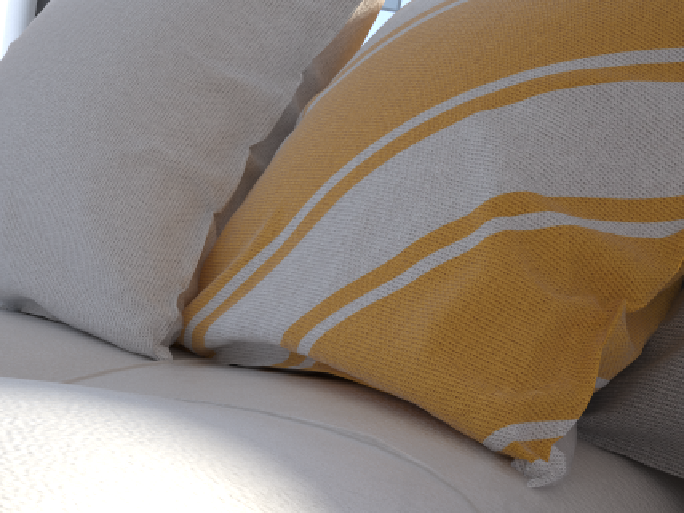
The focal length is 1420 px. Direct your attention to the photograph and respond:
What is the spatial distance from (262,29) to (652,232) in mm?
450

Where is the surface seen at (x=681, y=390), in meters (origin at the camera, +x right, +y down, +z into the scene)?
(0.22, 0.09, 0.96)

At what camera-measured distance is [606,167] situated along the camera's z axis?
982 millimetres

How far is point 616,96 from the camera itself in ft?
3.27

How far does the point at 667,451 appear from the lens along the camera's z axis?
0.98m

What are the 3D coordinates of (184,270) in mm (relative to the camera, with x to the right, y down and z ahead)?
(-132, 12, 1181)

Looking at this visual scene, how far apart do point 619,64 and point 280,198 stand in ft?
0.91

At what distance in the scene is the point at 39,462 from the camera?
22.8 inches

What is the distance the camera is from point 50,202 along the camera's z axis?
1.22 metres

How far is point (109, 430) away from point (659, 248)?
45cm

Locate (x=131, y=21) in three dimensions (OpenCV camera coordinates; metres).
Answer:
(-0.19, -0.22, 1.30)

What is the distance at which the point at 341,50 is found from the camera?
52.3 inches

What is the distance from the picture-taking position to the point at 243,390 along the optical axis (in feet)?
3.13

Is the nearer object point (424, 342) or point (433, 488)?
point (433, 488)

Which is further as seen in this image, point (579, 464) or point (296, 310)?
point (296, 310)

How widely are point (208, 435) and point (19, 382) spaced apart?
0.13 meters

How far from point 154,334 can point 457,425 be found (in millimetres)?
337

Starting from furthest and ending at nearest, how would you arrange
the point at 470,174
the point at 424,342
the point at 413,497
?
the point at 470,174 → the point at 424,342 → the point at 413,497

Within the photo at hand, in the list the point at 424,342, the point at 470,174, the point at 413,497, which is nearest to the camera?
the point at 413,497

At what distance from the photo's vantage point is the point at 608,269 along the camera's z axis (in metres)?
0.95

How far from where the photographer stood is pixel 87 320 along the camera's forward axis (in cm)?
117

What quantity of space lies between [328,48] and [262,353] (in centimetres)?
33
